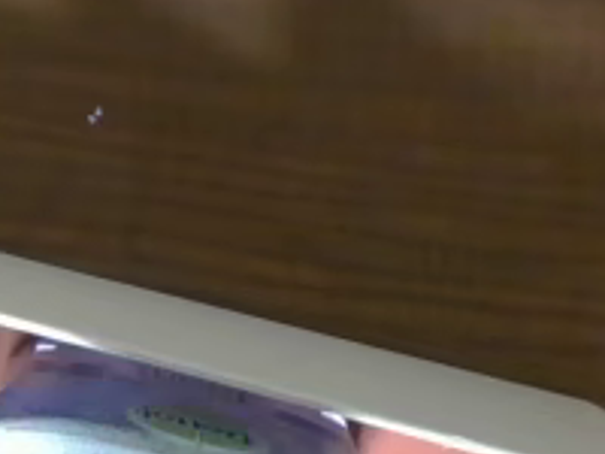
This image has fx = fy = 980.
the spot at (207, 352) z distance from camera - 15.9 centimetres
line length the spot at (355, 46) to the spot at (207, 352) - 10.2 centimetres
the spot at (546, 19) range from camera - 24.1 centimetres
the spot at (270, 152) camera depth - 23.5 centimetres
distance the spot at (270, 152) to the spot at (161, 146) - 2.5 centimetres
